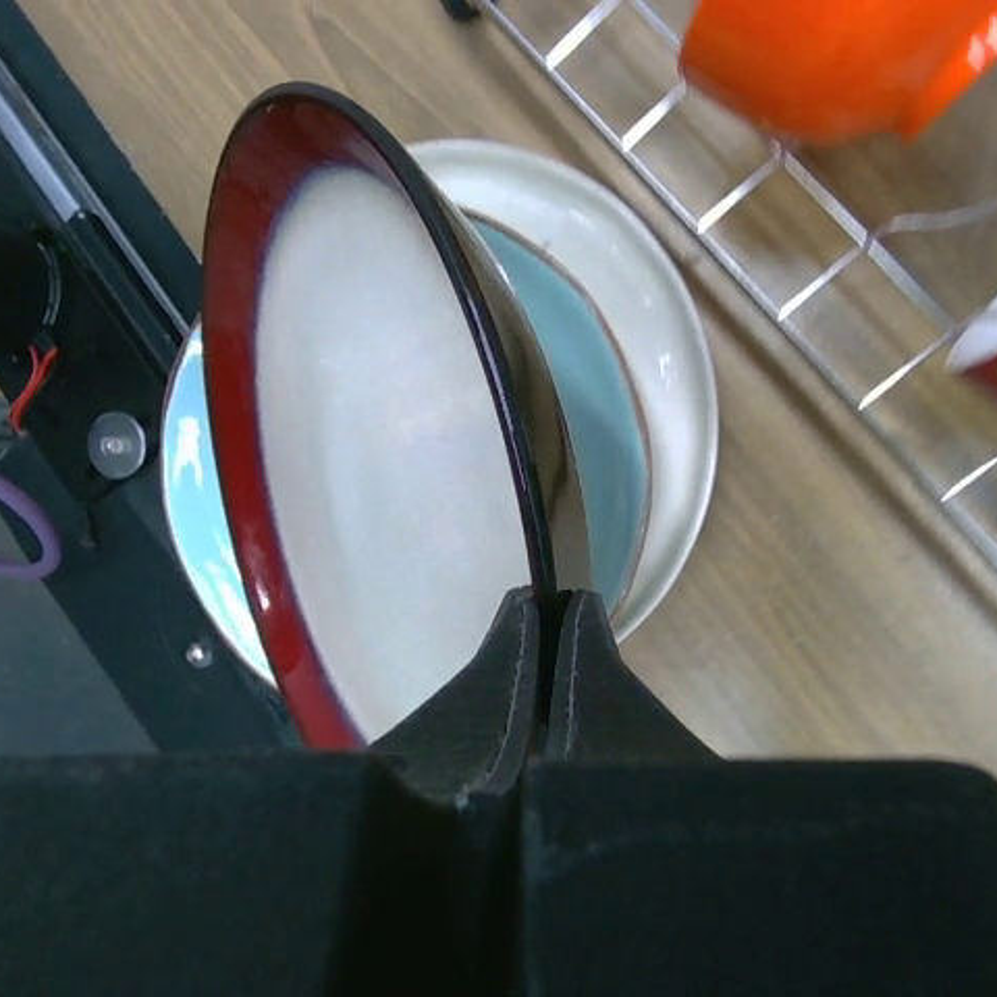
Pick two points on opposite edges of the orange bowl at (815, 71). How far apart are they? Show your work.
Physical span: about 7.5 cm
Edges: (684, 72), (985, 72)
Span in pixels = 985 - 684 = 301 px
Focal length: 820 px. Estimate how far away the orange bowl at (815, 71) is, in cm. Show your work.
Depth = focal length * physical span / span in pixels = 820 * 7.5 / 301 = 20.4 cm
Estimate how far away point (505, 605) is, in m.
0.136
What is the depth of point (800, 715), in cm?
31.3
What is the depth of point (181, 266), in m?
0.360
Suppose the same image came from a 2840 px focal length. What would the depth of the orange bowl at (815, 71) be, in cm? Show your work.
Depth = focal length * physical span / span in pixels = 2840 * 7.5 / 301 = 70.8 cm
